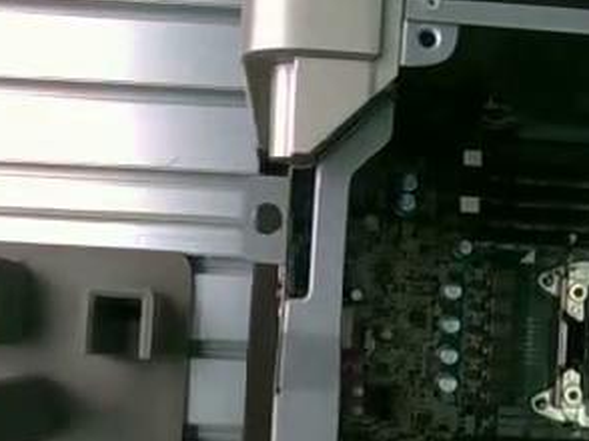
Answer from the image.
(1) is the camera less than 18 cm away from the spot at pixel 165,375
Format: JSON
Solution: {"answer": false}
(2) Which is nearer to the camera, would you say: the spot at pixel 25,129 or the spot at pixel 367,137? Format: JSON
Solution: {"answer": "spot at pixel 367,137"}
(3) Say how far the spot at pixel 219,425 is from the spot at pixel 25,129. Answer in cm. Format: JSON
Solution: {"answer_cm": 16.7}
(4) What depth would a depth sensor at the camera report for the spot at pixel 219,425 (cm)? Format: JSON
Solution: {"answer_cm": 36.7}
